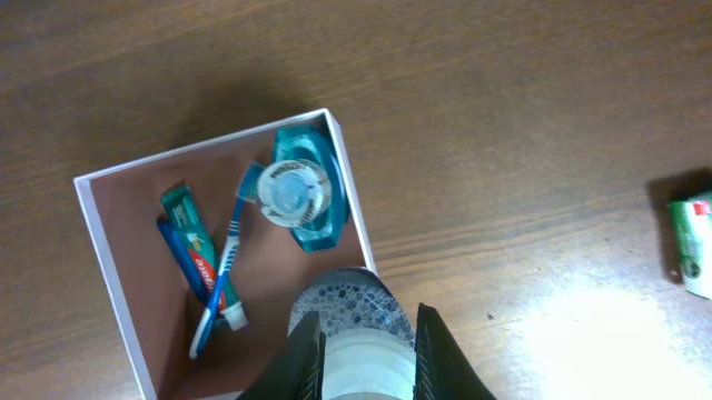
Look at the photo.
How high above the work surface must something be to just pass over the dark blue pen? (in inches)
0.7

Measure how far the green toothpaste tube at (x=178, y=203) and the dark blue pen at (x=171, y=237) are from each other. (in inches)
1.3

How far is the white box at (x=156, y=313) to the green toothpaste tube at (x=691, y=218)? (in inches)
18.0

